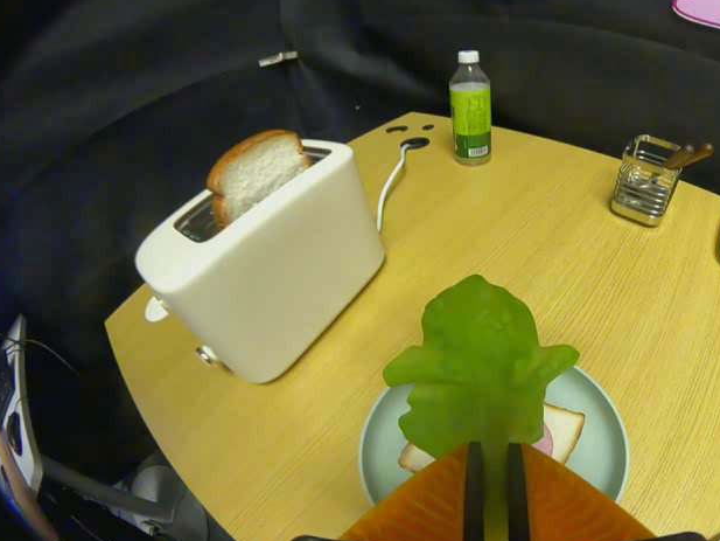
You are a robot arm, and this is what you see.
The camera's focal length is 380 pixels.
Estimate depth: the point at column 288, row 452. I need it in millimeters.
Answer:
The depth is 300 millimetres.
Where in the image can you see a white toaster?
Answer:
column 267, row 266
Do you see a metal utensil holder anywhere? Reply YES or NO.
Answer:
YES
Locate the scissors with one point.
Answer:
No scissors in view, so I can't say.
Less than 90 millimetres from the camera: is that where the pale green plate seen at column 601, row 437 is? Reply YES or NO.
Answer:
NO
